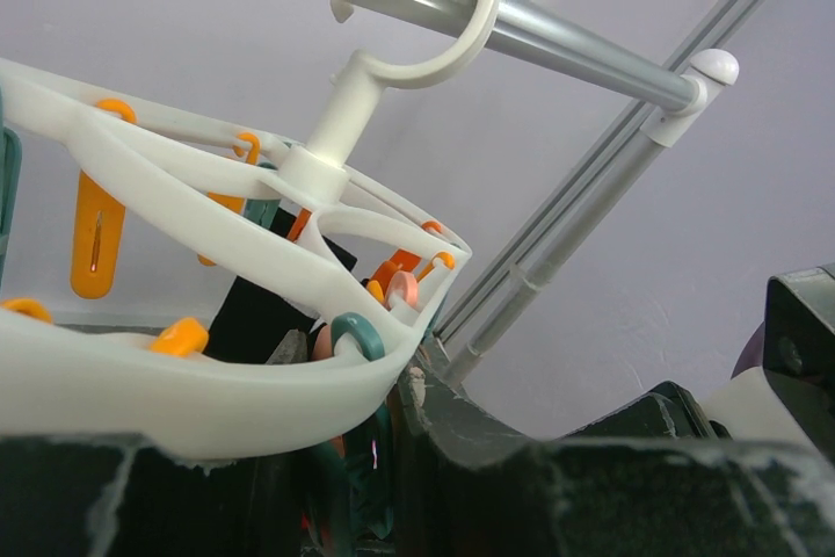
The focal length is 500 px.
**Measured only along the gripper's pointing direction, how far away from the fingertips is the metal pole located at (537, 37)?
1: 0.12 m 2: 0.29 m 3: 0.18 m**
1

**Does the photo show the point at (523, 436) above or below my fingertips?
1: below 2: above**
1

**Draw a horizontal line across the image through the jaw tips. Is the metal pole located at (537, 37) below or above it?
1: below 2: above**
2

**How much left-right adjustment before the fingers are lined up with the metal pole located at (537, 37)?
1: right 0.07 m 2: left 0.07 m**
1

